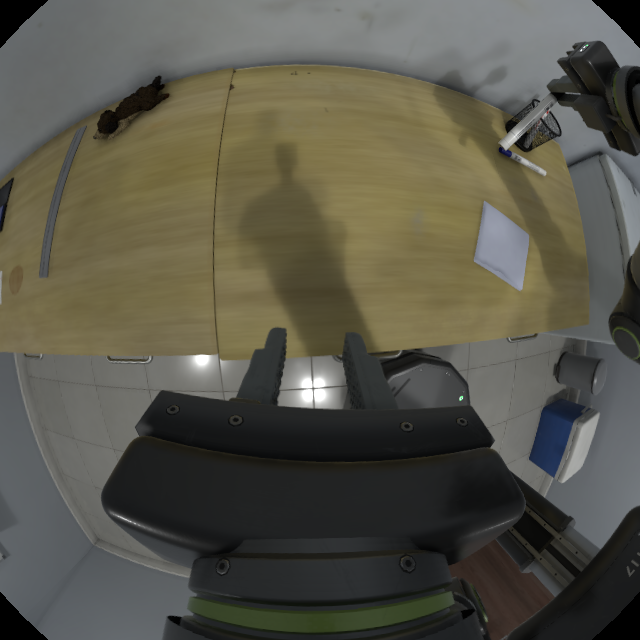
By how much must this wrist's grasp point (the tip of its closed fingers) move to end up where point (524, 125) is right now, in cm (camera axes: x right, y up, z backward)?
(25.7, 25.7, -0.8)

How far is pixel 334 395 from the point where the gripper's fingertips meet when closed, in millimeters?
979

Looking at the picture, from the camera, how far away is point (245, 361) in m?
1.04

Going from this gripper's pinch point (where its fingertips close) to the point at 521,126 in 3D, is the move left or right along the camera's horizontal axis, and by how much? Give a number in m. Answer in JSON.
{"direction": "right", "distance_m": 0.254}

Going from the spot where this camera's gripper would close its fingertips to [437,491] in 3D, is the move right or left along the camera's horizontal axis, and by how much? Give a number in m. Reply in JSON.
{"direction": "right", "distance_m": 0.031}

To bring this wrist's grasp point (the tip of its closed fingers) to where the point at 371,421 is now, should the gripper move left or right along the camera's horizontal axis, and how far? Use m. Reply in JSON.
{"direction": "right", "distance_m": 0.019}

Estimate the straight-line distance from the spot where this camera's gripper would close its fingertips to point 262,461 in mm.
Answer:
111

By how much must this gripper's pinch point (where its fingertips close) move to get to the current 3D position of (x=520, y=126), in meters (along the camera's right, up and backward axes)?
(0.253, 0.256, -0.013)

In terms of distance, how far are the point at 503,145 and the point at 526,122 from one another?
0.166 ft

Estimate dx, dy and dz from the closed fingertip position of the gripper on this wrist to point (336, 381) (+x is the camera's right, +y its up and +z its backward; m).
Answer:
(0.075, -0.254, -0.920)

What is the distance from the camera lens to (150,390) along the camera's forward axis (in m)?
1.01

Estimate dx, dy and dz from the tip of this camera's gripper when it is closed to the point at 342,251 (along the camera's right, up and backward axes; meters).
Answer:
(0.031, 0.099, -0.137)

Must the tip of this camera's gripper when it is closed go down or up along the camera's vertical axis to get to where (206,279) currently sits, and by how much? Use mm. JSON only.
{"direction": "up", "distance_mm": 65}

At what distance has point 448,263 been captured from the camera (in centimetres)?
31.4

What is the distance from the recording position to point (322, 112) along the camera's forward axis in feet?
0.93

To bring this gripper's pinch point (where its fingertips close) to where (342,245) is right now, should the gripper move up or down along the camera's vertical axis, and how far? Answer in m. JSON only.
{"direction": "up", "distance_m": 0.106}

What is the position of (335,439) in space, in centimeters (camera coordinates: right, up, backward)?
(0.4, -3.2, -6.3)

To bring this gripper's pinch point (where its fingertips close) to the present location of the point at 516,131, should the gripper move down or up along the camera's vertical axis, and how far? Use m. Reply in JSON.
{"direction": "up", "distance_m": 0.251}
